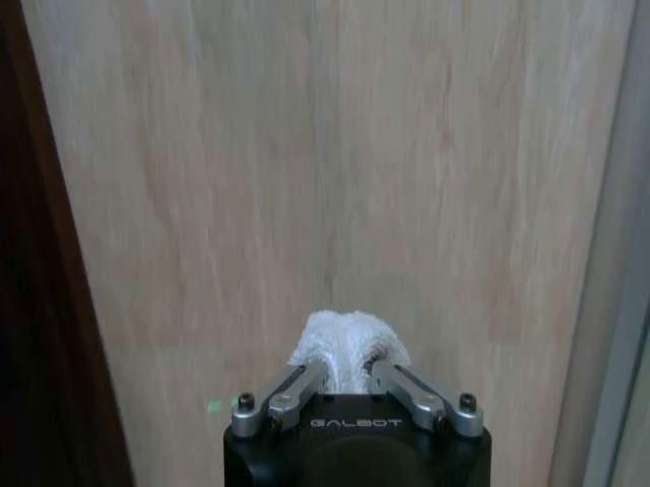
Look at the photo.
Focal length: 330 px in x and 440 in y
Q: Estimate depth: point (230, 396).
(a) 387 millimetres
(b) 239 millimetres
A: (a)
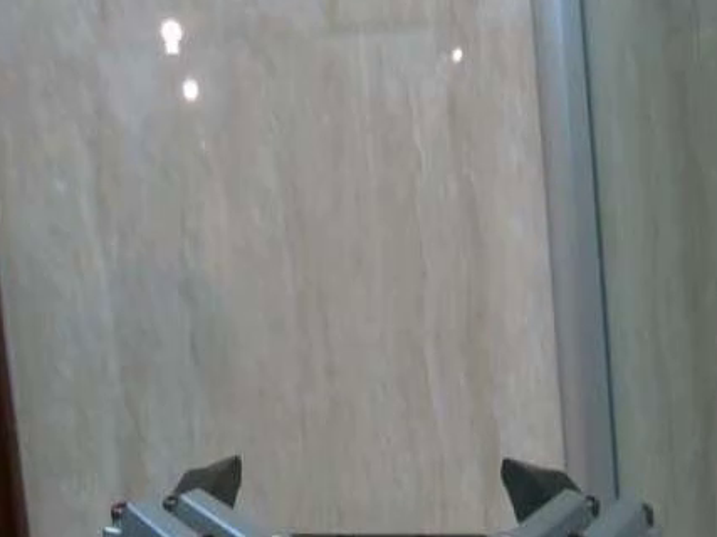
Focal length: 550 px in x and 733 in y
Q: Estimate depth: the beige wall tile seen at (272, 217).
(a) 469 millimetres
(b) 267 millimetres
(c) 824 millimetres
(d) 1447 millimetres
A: (a)
